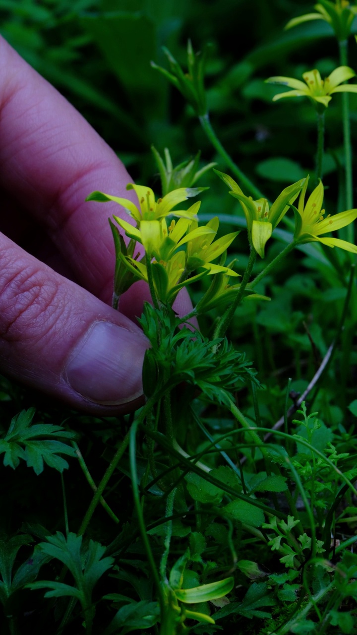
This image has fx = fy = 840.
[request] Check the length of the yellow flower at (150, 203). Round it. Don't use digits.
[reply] two centimetres
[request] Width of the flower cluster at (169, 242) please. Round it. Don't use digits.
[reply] three centimetres
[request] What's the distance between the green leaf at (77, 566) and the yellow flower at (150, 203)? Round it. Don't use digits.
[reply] seven centimetres
